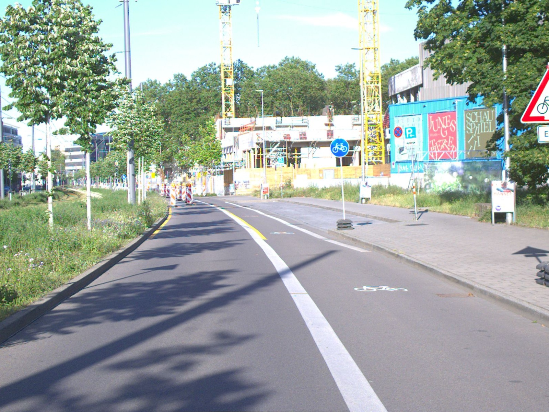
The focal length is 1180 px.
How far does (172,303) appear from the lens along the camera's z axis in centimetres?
1484

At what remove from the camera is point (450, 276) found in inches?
755

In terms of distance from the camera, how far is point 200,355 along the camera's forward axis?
34.1 feet

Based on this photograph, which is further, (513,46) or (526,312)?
(513,46)

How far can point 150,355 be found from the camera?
10336 mm

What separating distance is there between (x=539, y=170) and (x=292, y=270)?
50.1 feet

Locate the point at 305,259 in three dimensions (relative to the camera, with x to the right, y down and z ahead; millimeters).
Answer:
(618, 1068, 23676)

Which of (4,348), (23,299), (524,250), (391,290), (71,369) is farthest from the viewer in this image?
(524,250)

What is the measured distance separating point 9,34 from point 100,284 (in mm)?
8745

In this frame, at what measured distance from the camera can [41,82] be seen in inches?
947

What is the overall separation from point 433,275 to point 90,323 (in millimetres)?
8437

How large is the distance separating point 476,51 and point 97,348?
86.1ft

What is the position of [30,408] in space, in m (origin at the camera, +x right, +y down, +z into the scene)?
(-1.63, 1.35, 7.85)

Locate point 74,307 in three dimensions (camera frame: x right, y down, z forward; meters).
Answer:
(-2.41, 1.22, 14.11)

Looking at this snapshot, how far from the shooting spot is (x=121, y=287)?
1690 centimetres

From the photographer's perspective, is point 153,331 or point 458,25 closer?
point 153,331

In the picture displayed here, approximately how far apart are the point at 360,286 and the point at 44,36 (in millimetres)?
9934

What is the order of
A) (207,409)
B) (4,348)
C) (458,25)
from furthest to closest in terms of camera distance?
(458,25) > (4,348) > (207,409)

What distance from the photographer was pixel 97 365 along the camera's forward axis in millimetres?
9840

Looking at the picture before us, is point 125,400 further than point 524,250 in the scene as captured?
No

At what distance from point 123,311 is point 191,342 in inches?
111

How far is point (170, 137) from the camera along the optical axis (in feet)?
237

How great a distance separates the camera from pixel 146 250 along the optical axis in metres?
26.1
